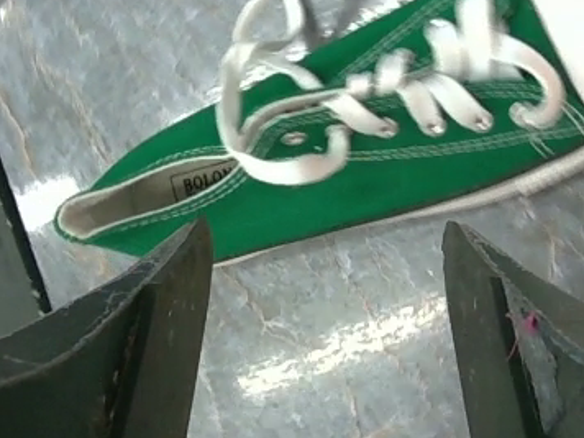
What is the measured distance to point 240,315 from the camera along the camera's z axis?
1.060 feet

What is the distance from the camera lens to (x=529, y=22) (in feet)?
0.727

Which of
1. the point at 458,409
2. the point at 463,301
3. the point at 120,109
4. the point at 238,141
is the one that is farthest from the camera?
the point at 120,109

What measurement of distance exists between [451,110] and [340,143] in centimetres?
4.3

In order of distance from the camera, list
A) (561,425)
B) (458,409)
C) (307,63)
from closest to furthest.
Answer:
1. (561,425)
2. (307,63)
3. (458,409)

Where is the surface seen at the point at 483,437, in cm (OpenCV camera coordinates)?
(3.4, 3.9, 11.6)

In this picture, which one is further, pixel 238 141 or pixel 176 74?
pixel 176 74

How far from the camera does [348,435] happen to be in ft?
1.014

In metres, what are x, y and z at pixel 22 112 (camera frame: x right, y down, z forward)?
(-0.149, -0.059, 0.359)

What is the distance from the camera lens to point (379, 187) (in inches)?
10.07

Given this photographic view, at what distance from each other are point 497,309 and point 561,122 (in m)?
0.151

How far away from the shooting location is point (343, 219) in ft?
0.870

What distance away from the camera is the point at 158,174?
26.5 centimetres

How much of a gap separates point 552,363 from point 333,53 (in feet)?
0.636

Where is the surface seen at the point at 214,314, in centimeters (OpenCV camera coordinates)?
(-3.8, 4.7, 32.8)

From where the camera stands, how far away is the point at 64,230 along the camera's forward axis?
0.259m

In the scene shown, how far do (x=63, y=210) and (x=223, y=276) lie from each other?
0.092 m

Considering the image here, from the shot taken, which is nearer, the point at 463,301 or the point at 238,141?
the point at 463,301

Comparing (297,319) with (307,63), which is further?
(297,319)

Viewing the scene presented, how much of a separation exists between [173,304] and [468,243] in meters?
0.059

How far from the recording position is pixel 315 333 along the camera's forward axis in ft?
1.017

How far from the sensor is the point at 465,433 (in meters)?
0.290

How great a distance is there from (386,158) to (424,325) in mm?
86
